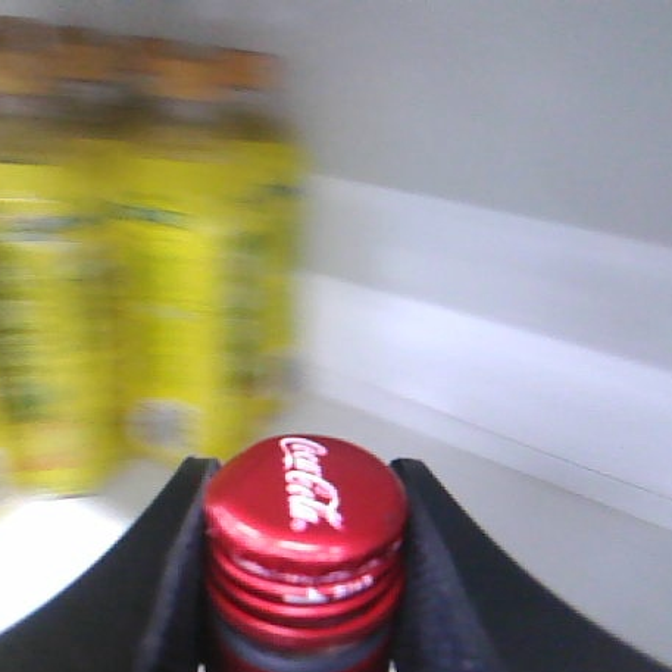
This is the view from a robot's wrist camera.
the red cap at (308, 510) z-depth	3 inches
